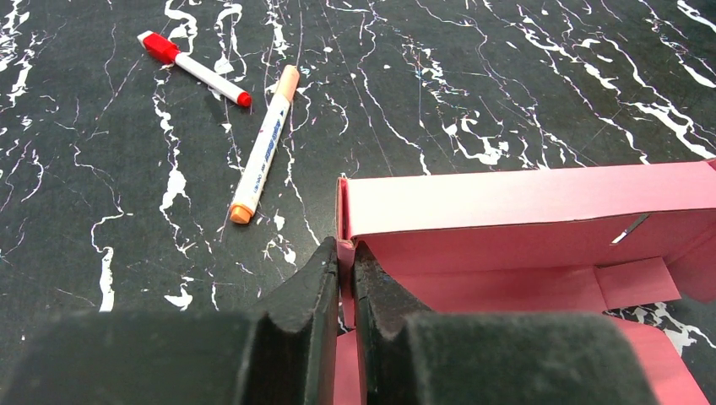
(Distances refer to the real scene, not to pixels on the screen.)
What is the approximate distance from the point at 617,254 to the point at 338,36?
9.45 inches

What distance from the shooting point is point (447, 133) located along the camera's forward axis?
0.234 meters

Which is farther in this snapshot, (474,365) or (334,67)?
(334,67)

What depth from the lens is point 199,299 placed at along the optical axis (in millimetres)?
178

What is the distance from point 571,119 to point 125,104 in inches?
11.93

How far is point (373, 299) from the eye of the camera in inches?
3.39

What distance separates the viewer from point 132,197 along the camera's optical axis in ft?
0.687

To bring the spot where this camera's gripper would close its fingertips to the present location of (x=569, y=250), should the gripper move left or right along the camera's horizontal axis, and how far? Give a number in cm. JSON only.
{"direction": "right", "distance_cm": 9.6}

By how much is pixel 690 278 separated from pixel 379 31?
0.252 m

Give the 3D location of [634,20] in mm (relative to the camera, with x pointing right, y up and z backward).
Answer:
(235, 154, -299)

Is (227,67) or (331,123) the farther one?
(227,67)

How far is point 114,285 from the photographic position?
18.1cm

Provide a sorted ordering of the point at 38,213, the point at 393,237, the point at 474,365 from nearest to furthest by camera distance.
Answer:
the point at 474,365 < the point at 393,237 < the point at 38,213

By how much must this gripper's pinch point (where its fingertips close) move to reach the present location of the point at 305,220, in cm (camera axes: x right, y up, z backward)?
(-2.3, 1.0, -5.1)

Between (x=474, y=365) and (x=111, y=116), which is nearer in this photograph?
(x=474, y=365)

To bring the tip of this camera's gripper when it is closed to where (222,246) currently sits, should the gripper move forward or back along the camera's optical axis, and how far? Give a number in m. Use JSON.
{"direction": "forward", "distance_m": 0.044}

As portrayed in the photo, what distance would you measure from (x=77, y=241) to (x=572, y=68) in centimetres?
34.3

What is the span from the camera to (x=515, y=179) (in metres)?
0.119

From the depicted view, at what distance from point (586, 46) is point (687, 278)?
19.8 centimetres

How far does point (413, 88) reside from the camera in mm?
257

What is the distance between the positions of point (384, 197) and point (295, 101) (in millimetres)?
160

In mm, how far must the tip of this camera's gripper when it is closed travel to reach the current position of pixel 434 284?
53

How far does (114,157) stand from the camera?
0.739 ft

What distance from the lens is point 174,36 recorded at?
29.0cm

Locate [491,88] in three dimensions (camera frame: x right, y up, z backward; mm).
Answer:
(99, 83, -256)

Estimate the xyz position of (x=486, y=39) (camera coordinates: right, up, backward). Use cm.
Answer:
(10.7, 13.2, -28.7)

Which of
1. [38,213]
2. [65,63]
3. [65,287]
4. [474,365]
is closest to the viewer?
[474,365]
